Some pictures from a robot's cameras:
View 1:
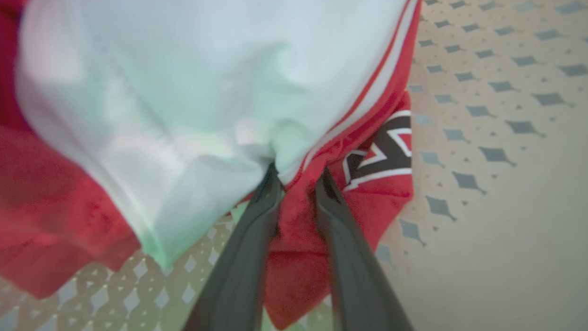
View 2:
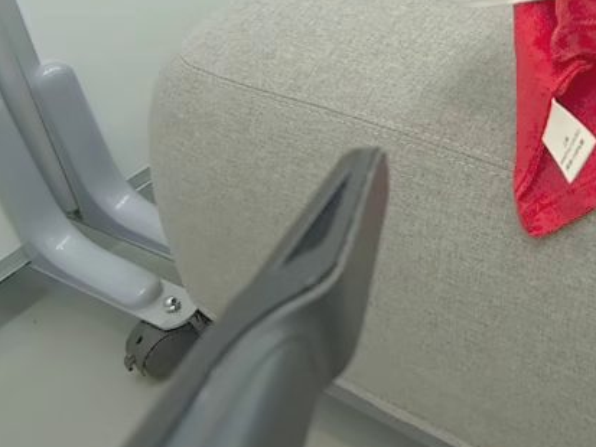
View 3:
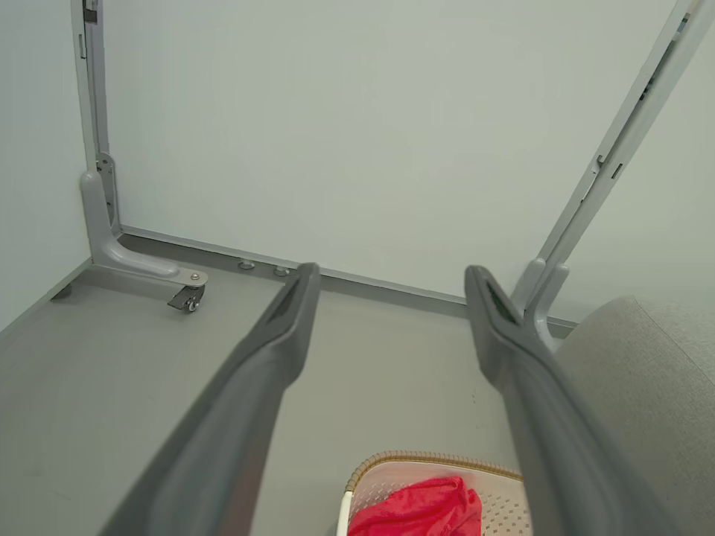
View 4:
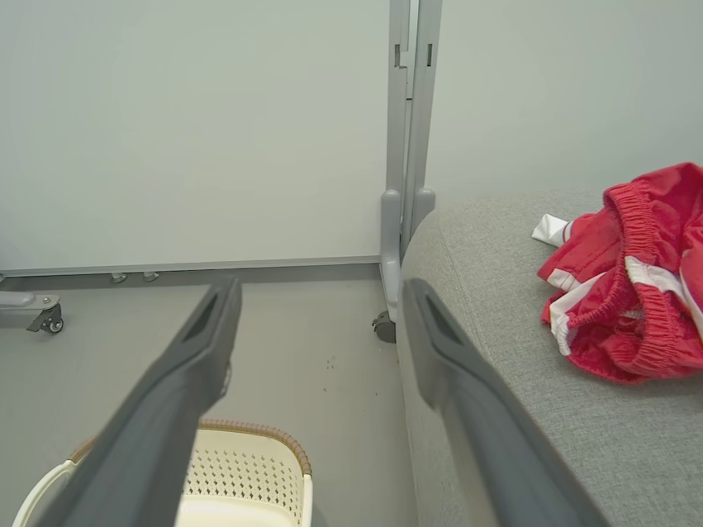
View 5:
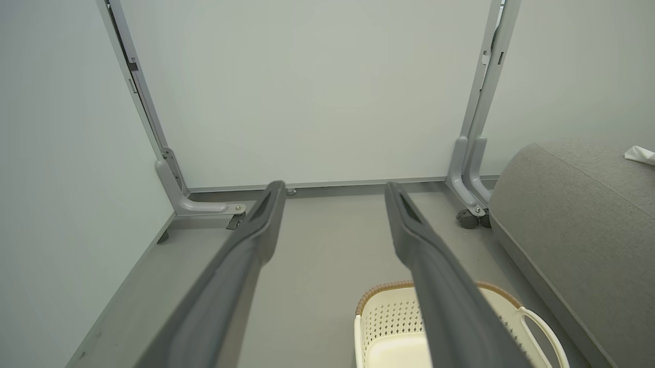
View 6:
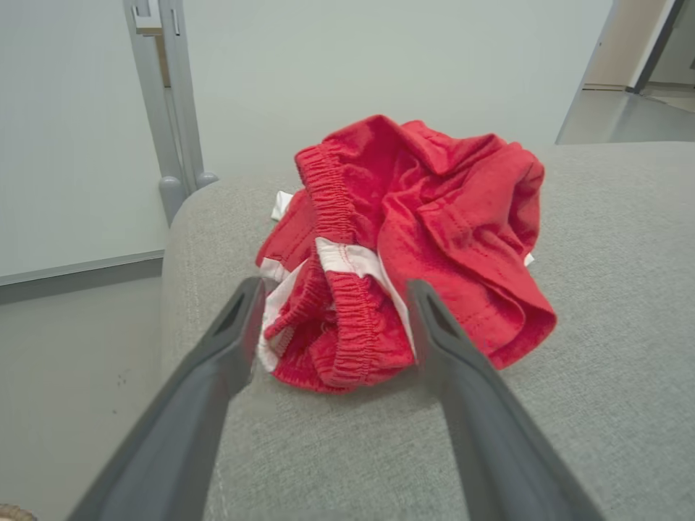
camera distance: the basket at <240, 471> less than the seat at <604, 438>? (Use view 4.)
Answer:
nope
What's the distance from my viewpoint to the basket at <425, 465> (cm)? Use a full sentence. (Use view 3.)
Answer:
The photo places the basket at <425, 465> at a depth of 46.9cm.
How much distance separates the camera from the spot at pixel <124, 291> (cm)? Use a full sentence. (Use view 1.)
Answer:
The distance between the lens and the spot at pixel <124, 291> is 10.4cm.
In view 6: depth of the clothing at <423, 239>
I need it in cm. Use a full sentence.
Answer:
The camera depth at the clothing at <423, 239> is 19.1cm.
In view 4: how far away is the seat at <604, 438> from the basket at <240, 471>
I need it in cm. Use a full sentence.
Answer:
The distance separating the basket at <240, 471> and the seat at <604, 438> is roughly 41.9cm.
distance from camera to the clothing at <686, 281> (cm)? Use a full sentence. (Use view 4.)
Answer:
From the look of it, the clothing at <686, 281> is 27.3cm from the camera.
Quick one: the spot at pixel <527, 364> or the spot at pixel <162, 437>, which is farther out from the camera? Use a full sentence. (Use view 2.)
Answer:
Ranking the spot at pixel <162, 437> and the spot at pixel <527, 364> by depth, the farther comes out as the spot at pixel <527, 364>.
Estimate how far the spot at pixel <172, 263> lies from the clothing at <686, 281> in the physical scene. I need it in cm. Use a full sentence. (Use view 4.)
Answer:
The distance of the clothing at <686, 281> from the spot at pixel <172, 263> is about 89.2cm.
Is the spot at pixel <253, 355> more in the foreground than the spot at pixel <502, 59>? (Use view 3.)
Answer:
yep
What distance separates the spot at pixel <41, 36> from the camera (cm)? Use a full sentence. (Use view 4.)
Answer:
The camera sees the spot at pixel <41, 36> at a depth of 62.7cm.
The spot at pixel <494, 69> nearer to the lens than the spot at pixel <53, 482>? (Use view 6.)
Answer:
nope
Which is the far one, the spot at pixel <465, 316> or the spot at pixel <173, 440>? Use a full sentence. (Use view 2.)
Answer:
Comparing the spot at pixel <465, 316> with the spot at pixel <173, 440>, the object at greater depth is the spot at pixel <465, 316>.
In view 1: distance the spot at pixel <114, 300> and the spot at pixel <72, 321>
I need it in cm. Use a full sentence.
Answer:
The straight-line distance between the spot at pixel <114, 300> and the spot at pixel <72, 321> is 1.6cm.
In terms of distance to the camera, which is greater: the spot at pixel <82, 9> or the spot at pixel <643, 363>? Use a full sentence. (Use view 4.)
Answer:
Of the spot at pixel <82, 9> and the spot at pixel <643, 363>, the one sitting further away is the spot at pixel <82, 9>.
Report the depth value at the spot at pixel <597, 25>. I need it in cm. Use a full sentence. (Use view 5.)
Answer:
The depth of the spot at pixel <597, 25> is 67.6cm.
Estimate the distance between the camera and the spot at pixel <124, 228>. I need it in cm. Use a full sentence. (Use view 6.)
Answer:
The spot at pixel <124, 228> lies at roughly 65.6cm from the camera.
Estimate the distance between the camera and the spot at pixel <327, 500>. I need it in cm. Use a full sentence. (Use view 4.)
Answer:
Relative to the camera, the spot at pixel <327, 500> sits at a depth of 56.4cm.
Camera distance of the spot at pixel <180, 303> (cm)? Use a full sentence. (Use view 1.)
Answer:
From the look of it, the spot at pixel <180, 303> is 11.1cm from the camera.
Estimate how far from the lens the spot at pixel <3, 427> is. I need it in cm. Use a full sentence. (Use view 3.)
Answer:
The estimated depth of the spot at pixel <3, 427> from the camera is 52.6cm.
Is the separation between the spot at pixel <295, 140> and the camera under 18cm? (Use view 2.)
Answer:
nope
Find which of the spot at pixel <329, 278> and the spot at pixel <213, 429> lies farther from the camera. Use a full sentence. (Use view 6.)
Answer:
Checking the spot at pixel <329, 278> against the spot at pixel <213, 429>, the farther from the camera turns out to be the spot at pixel <329, 278>.
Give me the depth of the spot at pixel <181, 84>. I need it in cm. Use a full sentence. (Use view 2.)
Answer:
The spot at pixel <181, 84> has a depth from the camera of 52.3cm.
